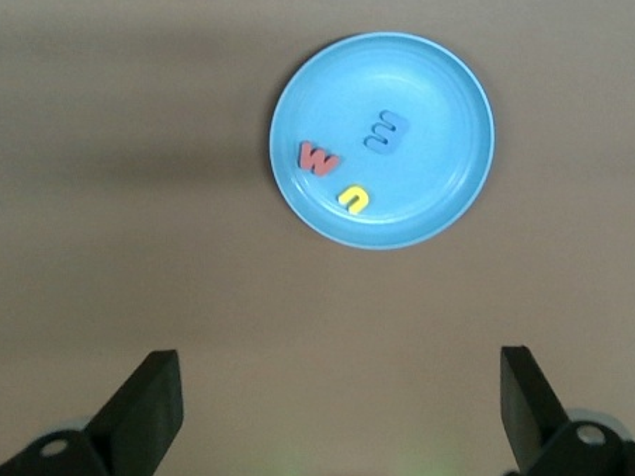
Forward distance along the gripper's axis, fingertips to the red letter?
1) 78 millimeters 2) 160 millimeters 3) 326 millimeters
3
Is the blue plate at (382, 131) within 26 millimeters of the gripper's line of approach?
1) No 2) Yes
1
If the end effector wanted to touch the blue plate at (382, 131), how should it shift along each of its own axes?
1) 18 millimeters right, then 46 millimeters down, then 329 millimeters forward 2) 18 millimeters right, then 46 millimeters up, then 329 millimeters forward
2
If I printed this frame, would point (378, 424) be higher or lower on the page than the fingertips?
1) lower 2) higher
1
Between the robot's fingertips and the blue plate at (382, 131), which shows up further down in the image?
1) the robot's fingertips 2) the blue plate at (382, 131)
1
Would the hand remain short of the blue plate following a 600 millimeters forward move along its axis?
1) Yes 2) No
2
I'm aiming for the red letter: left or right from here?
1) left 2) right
1
